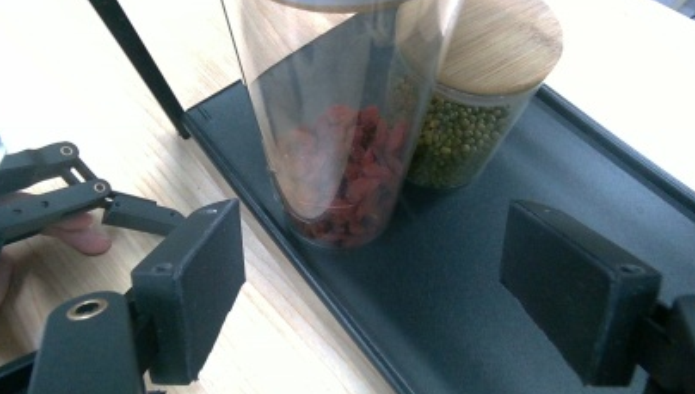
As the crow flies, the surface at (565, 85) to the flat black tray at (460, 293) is 0.18 m.
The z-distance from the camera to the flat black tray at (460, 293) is 0.19 m.
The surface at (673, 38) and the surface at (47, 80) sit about 0.48 m from each other.
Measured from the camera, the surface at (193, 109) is 0.24 m away.
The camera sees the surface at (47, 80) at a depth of 0.27 m.
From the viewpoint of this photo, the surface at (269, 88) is 0.10 m away.
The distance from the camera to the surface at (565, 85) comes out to 0.27 m.
